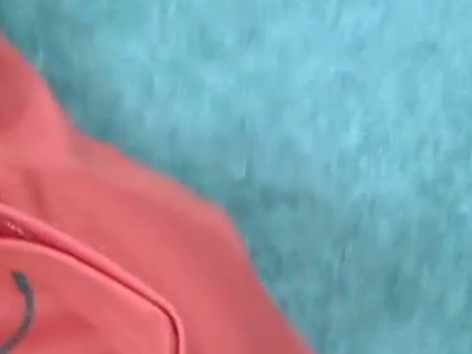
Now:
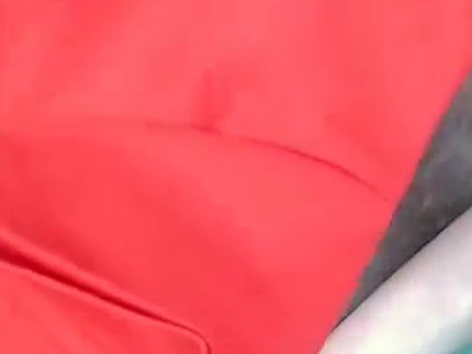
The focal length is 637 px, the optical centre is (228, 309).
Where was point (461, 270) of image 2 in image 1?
out of view
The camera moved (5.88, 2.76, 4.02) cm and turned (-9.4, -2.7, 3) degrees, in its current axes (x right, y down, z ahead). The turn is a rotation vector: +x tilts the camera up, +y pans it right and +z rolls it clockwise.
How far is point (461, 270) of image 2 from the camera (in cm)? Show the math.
In image 1: out of view, so can't triangulate
Estimated depth ≈ 21.9 cm
